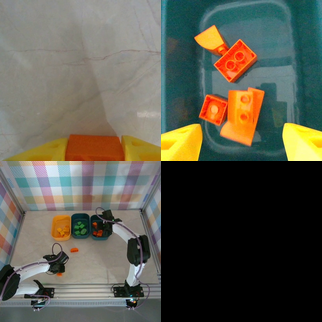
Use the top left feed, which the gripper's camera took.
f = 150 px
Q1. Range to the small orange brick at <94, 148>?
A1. Around 8.5 cm.

